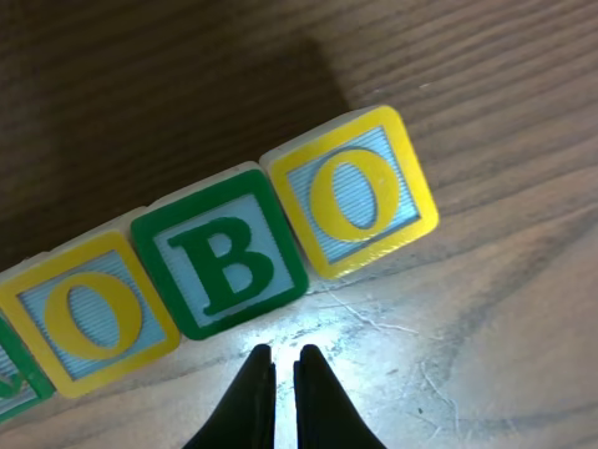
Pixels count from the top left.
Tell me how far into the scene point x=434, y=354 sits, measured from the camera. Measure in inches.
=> approx. 5.2 in
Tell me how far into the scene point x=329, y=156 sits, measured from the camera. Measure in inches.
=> approx. 3.3 in
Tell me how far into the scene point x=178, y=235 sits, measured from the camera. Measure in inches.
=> approx. 3.2 in
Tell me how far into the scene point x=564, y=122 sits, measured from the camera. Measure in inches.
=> approx. 4.9 in
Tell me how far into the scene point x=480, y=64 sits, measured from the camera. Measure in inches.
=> approx. 4.5 in
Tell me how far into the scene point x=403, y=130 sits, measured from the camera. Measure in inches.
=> approx. 3.4 in
